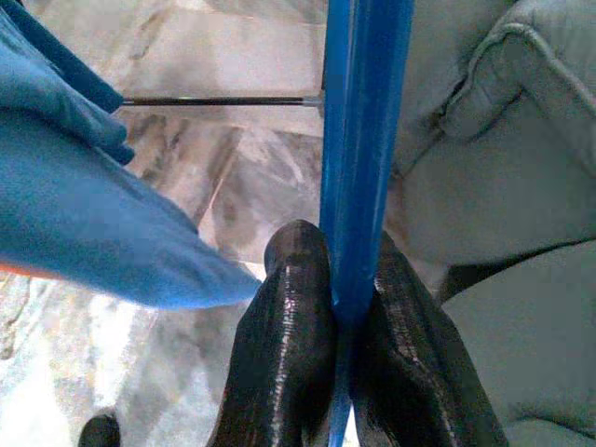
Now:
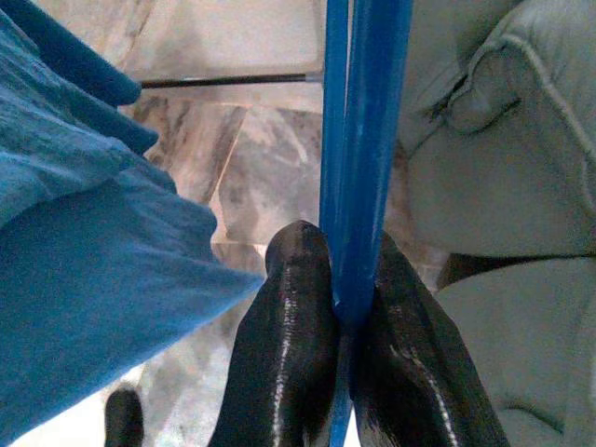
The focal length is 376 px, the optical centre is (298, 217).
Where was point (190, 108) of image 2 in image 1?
[187, 127]
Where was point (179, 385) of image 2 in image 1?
[158, 411]
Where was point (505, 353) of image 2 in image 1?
[513, 361]
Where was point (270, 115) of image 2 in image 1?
[267, 136]
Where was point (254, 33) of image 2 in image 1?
[254, 59]
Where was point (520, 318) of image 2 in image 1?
[528, 319]
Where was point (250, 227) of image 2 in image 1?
[242, 245]
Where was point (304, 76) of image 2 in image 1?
[302, 100]
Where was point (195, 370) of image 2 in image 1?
[176, 395]
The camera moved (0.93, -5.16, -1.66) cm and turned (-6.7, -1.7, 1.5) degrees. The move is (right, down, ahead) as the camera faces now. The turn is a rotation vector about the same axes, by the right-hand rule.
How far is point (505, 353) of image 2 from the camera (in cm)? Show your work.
Same point in image 1: (513, 361)
Lens distortion: small
With the camera's turn undone = (513, 361) rotated by (6.7, 1.7, -1.5) degrees = (523, 309)
Disparity in y = 309 − 353 = -44 px
Pixels from centre = 309 − 217 = 92 px
Depth = (focal length × move down − pixels from centre × move ahead) ÷ disparity = (376 × (-5.16) − 92 × (-1.66)) ÷ (-44) = (-1940.16 − (-152.72)) ÷ (-44) = -1787.44 ÷ (-44) = 40.6 cm
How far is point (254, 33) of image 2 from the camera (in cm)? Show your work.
Same point in image 1: (254, 59)
Lens distortion: small
With the camera's turn undone = (254, 59) rotated by (6.7, 1.7, -1.5) degrees = (258, 6)
Disparity in y = 6 − 33 = -27 px
Pixels from centre = 6 − 217 = -211 px
Depth = (focal length × move down − pixels from centre × move ahead) ÷ disparity = (376 × (-5.16) − (-211) × (-1.66)) ÷ (-27) = (-1940.16 − 350.26) ÷ (-27) = -2290.42 ÷ (-27) = 84.8 cm
